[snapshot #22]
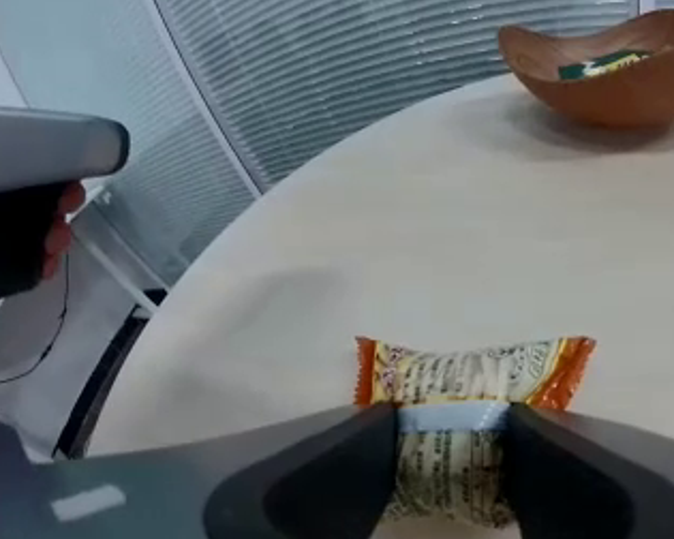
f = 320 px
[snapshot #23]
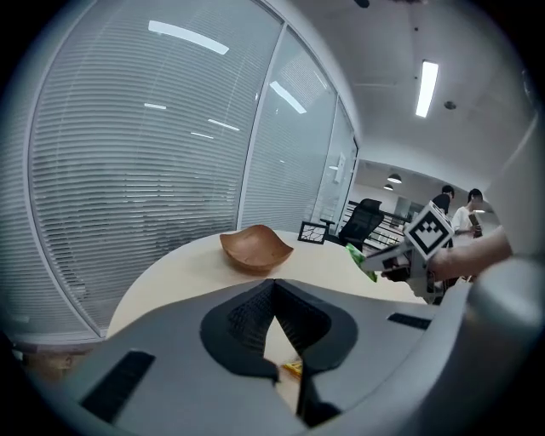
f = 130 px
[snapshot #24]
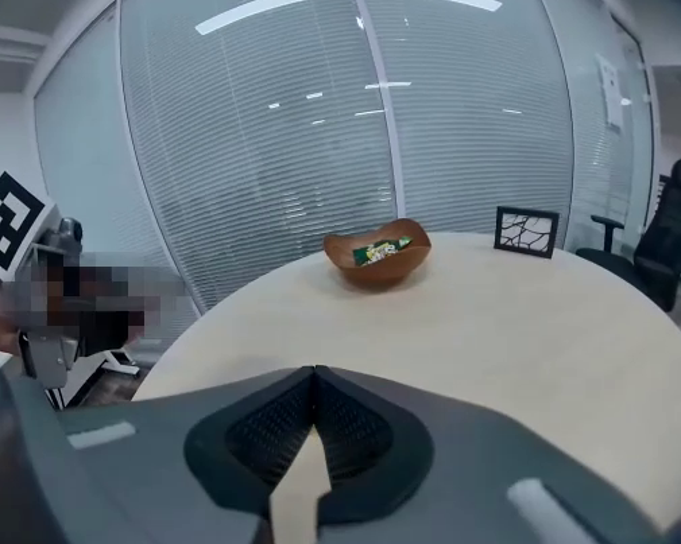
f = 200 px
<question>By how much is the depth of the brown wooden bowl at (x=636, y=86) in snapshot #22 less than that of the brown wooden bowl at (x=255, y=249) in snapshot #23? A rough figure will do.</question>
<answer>34 cm.</answer>
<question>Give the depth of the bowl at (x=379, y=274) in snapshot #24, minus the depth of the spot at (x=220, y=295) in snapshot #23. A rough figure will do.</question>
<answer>30 cm.</answer>
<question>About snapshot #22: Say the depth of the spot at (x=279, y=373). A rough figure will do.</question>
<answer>20 cm.</answer>
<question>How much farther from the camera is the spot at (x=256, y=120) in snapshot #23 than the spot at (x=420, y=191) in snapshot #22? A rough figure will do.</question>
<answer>36 cm.</answer>
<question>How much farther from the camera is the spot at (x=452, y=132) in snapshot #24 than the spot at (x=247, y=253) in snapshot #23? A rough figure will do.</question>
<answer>19 cm.</answer>
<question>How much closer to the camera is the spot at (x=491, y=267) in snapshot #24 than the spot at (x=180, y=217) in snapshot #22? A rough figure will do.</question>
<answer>97 cm.</answer>
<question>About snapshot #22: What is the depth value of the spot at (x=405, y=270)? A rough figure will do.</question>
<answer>21 cm.</answer>
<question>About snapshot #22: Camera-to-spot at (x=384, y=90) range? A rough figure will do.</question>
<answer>69 cm.</answer>
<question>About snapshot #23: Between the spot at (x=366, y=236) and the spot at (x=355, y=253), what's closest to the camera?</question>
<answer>The spot at (x=355, y=253).</answer>
